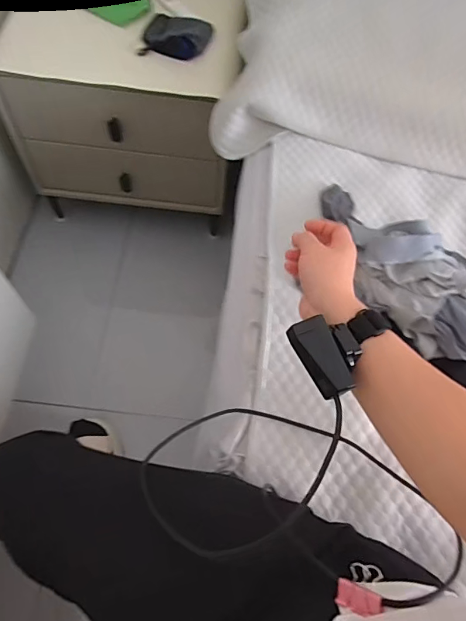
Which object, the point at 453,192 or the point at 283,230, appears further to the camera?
the point at 453,192

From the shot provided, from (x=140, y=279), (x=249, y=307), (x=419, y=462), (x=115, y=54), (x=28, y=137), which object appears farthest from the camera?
(x=140, y=279)

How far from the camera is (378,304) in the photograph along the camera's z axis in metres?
0.582

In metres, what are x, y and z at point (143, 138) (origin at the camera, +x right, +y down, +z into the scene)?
(-0.189, -0.363, 0.927)

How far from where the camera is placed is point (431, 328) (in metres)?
0.552

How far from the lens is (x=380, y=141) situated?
0.738m

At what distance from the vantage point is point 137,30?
0.869 meters

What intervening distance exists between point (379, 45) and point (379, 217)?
0.293 metres

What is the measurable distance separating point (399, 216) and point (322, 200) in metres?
0.126

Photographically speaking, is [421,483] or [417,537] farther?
[417,537]

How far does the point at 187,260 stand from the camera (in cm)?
123.2

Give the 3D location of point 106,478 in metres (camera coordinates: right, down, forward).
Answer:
(-0.140, 0.187, 0.488)

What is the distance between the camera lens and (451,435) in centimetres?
33.5

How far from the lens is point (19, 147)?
98.0 cm

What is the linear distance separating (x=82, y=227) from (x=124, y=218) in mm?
117

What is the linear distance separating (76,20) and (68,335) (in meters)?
0.683

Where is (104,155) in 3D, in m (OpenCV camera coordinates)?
(-0.297, -0.359, 1.012)

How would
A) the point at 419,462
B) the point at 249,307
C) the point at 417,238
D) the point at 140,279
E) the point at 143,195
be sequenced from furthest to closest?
the point at 140,279 > the point at 143,195 > the point at 249,307 > the point at 417,238 > the point at 419,462

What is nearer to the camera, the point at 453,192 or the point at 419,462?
the point at 419,462

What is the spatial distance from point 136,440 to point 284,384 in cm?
59.1

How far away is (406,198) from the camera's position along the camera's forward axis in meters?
0.714

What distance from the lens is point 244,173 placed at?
0.762 metres

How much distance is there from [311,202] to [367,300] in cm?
19.1
